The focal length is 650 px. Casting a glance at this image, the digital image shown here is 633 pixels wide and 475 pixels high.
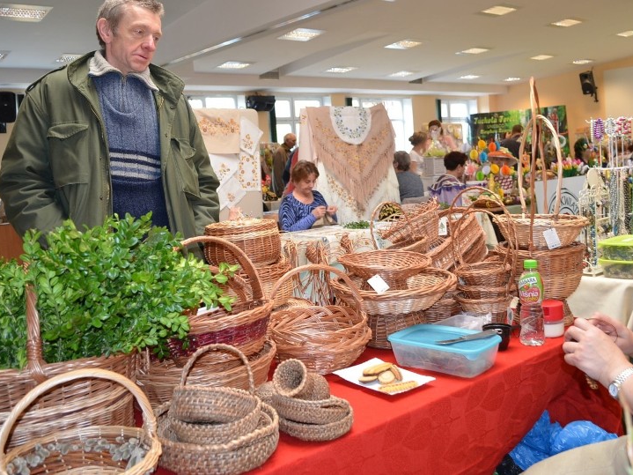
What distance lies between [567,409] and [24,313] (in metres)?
1.60

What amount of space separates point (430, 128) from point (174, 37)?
180 inches

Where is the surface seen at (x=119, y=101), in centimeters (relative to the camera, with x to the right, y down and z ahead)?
(-66, -45, 218)

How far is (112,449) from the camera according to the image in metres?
1.13

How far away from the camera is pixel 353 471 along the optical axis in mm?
1321

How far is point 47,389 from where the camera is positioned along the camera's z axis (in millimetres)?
1082

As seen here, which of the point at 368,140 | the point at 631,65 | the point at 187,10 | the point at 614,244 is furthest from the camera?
the point at 631,65

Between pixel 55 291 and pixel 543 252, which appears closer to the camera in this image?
pixel 55 291

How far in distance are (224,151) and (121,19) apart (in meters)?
3.22

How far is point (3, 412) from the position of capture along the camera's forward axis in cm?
109

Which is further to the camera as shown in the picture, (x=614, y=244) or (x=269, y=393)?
(x=614, y=244)

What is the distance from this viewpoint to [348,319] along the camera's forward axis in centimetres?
187

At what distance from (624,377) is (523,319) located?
1.86 ft

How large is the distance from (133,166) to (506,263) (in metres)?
1.28

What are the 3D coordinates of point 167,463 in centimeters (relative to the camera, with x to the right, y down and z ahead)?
(-26, 40, 116)

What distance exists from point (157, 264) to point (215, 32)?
9231 mm

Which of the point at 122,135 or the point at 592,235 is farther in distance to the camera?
the point at 592,235

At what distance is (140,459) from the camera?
1.11 m

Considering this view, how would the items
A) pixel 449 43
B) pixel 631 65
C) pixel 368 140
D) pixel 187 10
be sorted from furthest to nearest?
pixel 631 65 → pixel 449 43 → pixel 187 10 → pixel 368 140

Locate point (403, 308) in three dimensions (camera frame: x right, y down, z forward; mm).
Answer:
(244, 197, 1810)

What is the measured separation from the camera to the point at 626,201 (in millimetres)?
3574

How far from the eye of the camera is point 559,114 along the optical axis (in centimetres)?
1545

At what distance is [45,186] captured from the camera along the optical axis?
84.1 inches
